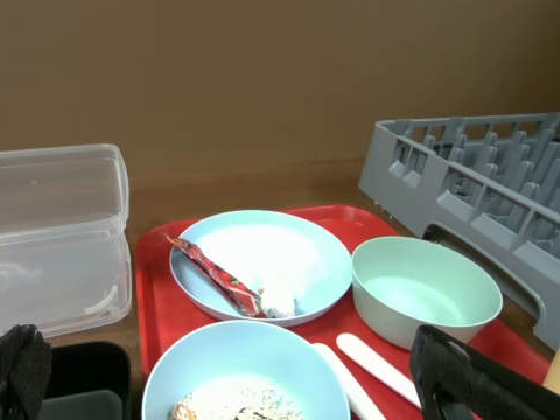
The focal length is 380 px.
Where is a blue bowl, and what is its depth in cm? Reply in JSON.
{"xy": [247, 368], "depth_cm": 26.4}
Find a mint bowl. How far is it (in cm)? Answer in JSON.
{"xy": [422, 293], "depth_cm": 36.5}
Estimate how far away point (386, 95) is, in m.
0.65
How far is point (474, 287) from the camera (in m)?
0.33
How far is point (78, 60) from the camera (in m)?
0.51
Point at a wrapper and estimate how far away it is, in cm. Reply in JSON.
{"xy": [224, 280], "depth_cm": 36.6}
